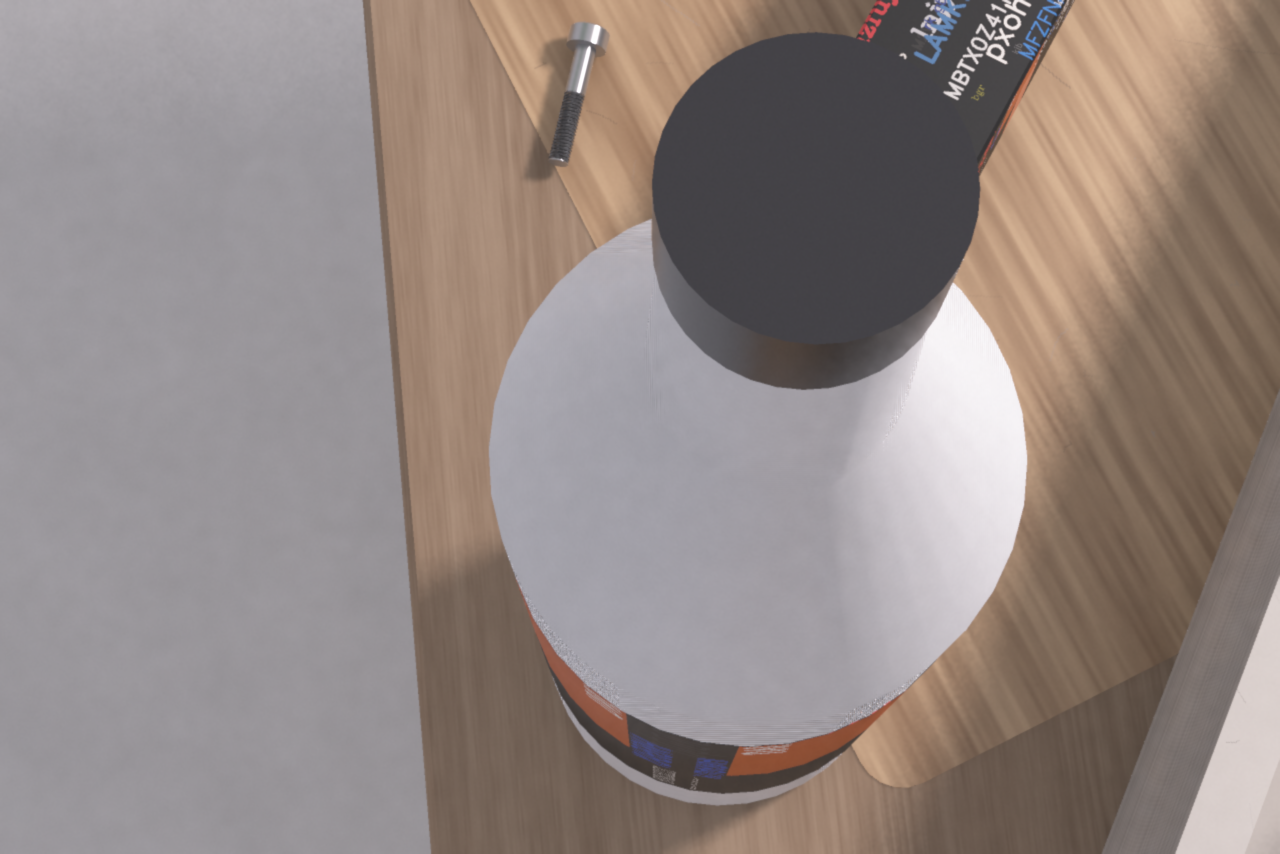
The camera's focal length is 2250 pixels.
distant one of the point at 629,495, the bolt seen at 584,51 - the bolt seen at 584,51
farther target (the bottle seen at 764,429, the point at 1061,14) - the point at 1061,14
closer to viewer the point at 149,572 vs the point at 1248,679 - the point at 1248,679
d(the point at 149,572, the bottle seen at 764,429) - 46.5 inches
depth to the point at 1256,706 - 16.5 inches
